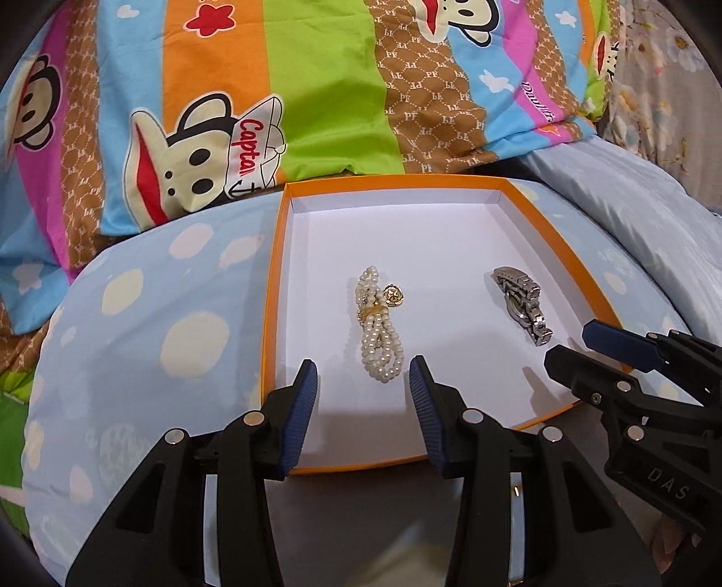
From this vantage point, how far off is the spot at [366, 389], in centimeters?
13.4
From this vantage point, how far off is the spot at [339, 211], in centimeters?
24.4
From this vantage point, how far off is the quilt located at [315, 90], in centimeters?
26.5
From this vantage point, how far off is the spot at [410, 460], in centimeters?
10.4
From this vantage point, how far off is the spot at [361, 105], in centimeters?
29.6
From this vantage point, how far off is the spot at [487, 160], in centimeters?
32.6
